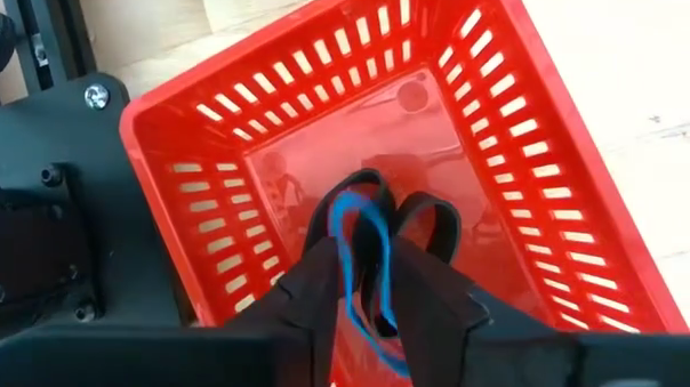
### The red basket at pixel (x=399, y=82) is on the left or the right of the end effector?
Right.

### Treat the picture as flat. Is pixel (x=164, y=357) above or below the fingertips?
Below.

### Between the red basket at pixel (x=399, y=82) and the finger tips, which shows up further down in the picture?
The finger tips.

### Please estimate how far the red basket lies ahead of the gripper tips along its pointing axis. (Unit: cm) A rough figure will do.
Approximately 6cm.

